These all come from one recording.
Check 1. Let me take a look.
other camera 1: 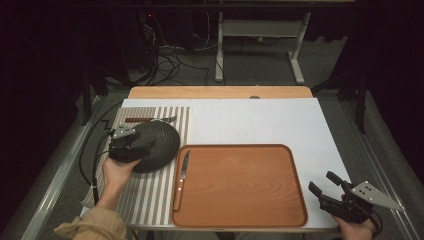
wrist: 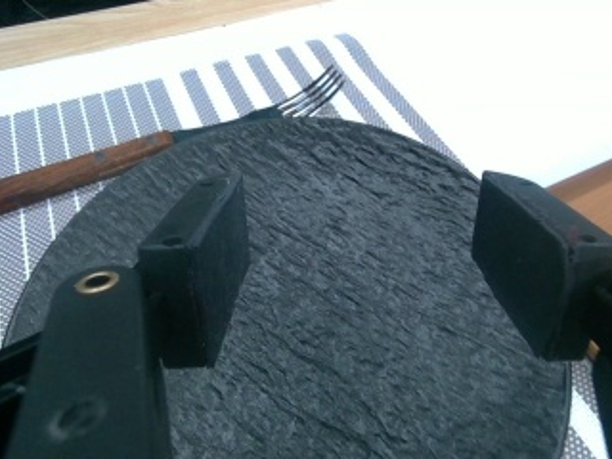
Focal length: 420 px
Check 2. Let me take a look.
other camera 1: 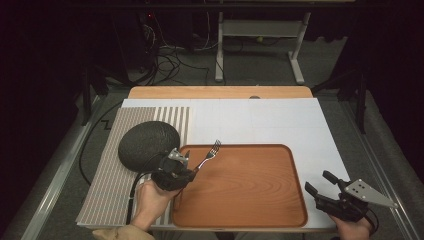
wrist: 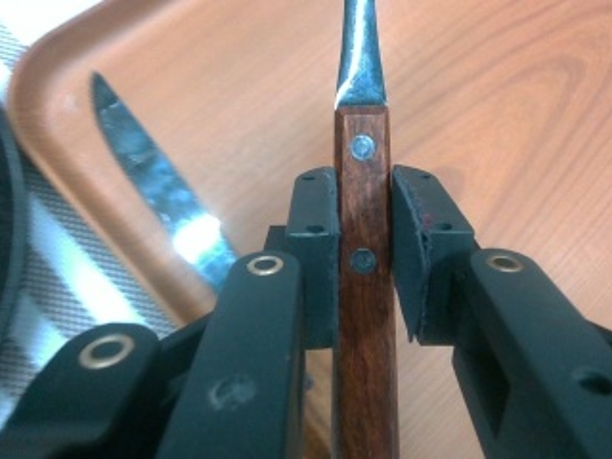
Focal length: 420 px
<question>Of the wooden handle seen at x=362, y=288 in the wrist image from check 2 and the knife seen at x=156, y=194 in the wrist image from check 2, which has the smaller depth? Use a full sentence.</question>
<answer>Comparing how far the wooden handle seen at x=362, y=288 in the wrist image from check 2 and the knife seen at x=156, y=194 in the wrist image from check 2 are from the camera, the nearer is the wooden handle.</answer>
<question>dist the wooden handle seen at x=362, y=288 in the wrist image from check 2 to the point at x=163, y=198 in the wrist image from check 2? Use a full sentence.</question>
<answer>The segment joining the wooden handle seen at x=362, y=288 in the wrist image from check 2 and the point at x=163, y=198 in the wrist image from check 2 has a length of 12.1 cm.</answer>
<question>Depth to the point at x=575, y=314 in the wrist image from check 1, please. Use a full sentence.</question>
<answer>The distance from the camera to the point at x=575, y=314 in the wrist image from check 1 is 7.7 cm.</answer>
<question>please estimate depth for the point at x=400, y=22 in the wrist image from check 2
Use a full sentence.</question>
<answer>The depth at the point at x=400, y=22 in the wrist image from check 2 is 22.1 cm.</answer>
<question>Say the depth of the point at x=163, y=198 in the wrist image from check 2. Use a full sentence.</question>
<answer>Along the camera's viewing axis, the point at x=163, y=198 in the wrist image from check 2 is 19.0 cm out.</answer>
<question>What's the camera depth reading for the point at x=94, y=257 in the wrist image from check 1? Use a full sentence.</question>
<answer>The point at x=94, y=257 in the wrist image from check 1 is at a depth of 19.2 cm.</answer>
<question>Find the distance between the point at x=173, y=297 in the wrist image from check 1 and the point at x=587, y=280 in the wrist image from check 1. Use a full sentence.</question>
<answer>Measured point to point, the point at x=173, y=297 in the wrist image from check 1 and the point at x=587, y=280 in the wrist image from check 1 are 7.9 cm apart.</answer>
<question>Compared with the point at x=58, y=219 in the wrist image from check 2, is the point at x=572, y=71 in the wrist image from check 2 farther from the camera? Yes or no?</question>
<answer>Yes.</answer>
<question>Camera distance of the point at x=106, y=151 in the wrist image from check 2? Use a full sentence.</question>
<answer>Looking through the camera, the point at x=106, y=151 in the wrist image from check 2 is about 19.5 cm away.</answer>
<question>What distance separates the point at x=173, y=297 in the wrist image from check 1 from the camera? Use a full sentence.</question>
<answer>Measured from the camera, the point at x=173, y=297 in the wrist image from check 1 is 8.0 cm away.</answer>
